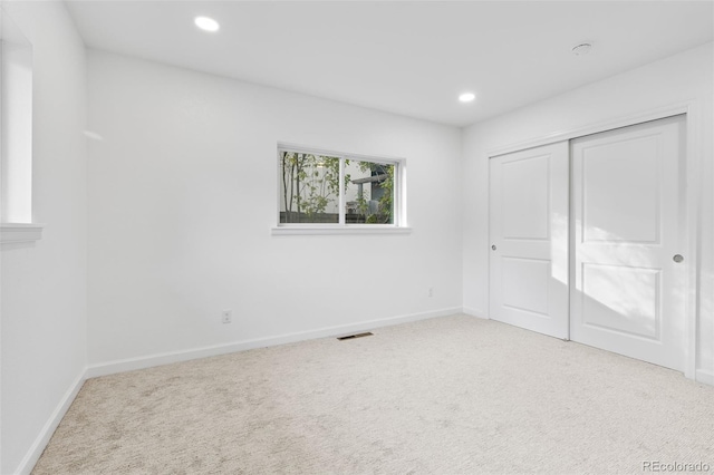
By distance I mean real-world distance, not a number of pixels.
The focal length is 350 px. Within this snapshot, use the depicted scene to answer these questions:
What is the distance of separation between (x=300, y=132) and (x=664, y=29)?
2883 millimetres

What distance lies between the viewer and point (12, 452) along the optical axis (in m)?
1.44

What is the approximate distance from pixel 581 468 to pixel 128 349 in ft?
9.93

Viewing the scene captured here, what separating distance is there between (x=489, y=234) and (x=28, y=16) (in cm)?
423

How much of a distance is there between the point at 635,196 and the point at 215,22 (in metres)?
3.52

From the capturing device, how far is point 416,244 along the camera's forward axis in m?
4.22

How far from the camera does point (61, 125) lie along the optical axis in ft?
6.81

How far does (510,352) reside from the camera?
310 centimetres

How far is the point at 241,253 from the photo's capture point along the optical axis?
315cm

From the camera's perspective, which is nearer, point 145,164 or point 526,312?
point 145,164

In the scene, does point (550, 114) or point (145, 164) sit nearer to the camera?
point (145, 164)

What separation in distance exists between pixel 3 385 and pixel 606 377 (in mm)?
3493

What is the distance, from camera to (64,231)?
2104mm

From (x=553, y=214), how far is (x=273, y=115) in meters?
2.97

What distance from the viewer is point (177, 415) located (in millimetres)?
2055

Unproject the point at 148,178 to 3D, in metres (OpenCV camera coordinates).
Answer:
(-1.66, -0.47, 2.77)

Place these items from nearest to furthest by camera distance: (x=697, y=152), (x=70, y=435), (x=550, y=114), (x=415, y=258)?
(x=70, y=435), (x=697, y=152), (x=550, y=114), (x=415, y=258)

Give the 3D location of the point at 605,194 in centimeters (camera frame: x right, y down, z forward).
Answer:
(225, -39, 314)

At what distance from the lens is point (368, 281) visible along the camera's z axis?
388cm

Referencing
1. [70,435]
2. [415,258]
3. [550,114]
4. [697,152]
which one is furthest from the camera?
[415,258]

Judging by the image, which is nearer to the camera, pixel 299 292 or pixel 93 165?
pixel 93 165

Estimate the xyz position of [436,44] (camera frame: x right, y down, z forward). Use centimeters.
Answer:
(59, -142, 255)

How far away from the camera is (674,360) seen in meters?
2.72
